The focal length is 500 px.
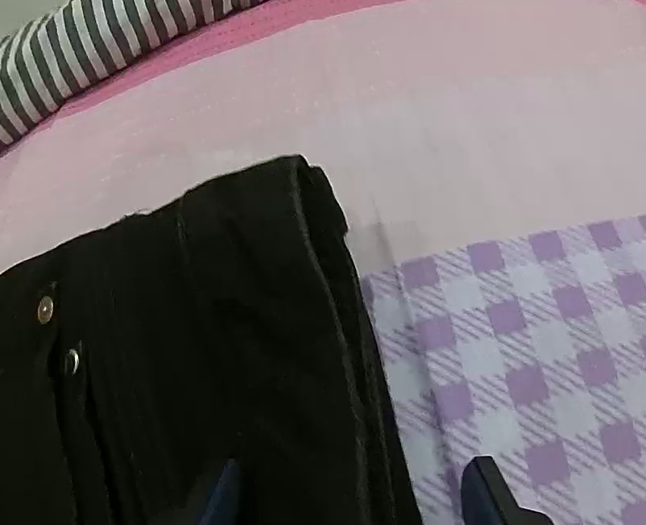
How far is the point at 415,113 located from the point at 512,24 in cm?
11.1

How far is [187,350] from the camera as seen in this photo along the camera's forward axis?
0.130 meters

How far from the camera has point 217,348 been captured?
0.127 meters

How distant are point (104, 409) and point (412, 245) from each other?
4.55 inches

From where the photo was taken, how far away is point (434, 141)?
8.26 inches

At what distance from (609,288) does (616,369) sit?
30 mm

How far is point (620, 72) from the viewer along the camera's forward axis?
0.217 meters

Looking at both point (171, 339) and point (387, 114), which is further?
point (387, 114)

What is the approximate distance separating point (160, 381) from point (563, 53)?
255 millimetres

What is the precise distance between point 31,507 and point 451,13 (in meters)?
0.337

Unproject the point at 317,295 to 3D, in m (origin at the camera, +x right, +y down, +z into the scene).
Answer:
(-0.001, 0.008, 0.121)

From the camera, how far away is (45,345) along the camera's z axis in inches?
5.74

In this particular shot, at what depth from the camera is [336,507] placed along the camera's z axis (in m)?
0.099

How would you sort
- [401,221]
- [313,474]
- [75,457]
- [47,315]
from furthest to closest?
[401,221]
[47,315]
[75,457]
[313,474]

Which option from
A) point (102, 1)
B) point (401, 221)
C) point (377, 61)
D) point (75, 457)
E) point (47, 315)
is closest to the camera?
point (75, 457)

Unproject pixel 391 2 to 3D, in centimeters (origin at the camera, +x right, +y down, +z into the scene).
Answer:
(4.5, -18.7, 31.8)

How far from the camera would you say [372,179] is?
0.669ft

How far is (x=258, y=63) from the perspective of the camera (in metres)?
0.302

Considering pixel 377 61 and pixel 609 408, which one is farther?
pixel 377 61

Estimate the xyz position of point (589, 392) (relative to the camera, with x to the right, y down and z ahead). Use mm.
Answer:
(77, 35, 125)

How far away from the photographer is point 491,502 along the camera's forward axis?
8.9 centimetres

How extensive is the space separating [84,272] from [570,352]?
15.8 cm

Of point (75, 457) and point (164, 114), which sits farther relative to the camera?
point (164, 114)
